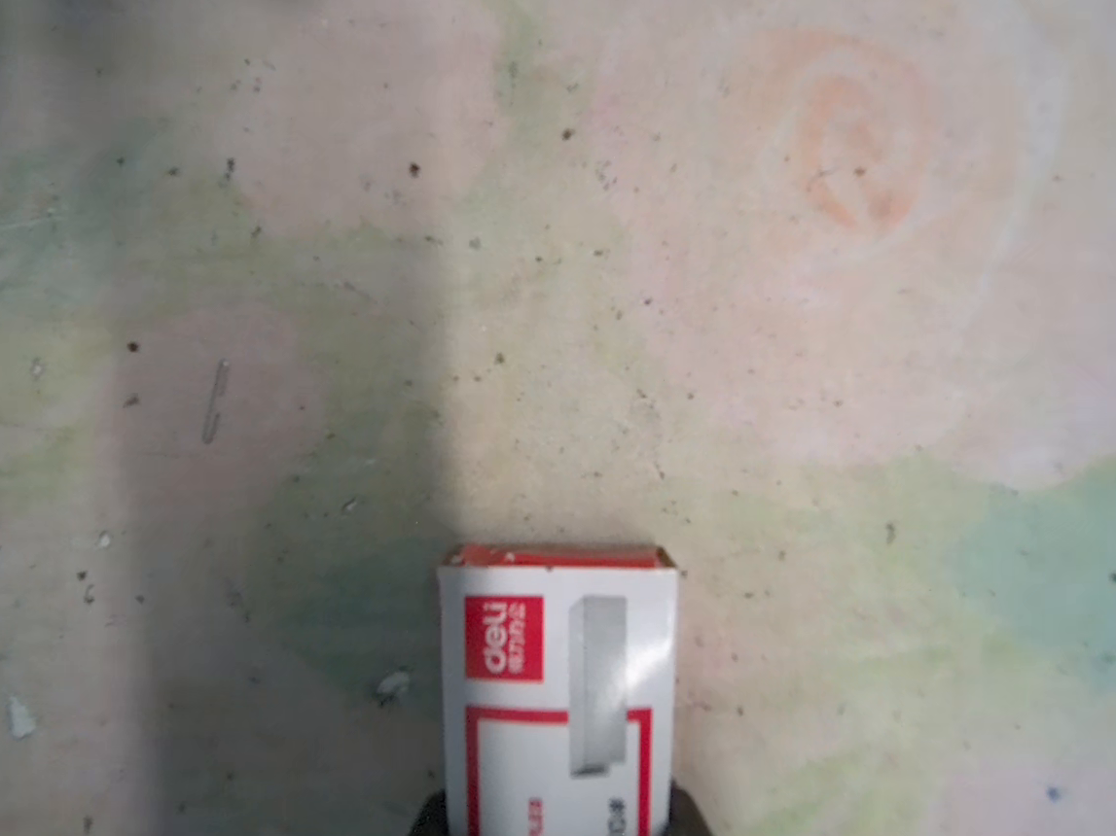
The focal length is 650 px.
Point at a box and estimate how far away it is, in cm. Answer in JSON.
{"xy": [555, 621], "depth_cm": 8.0}
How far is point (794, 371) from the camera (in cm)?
9.4
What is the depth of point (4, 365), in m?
0.105
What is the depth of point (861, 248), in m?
0.093
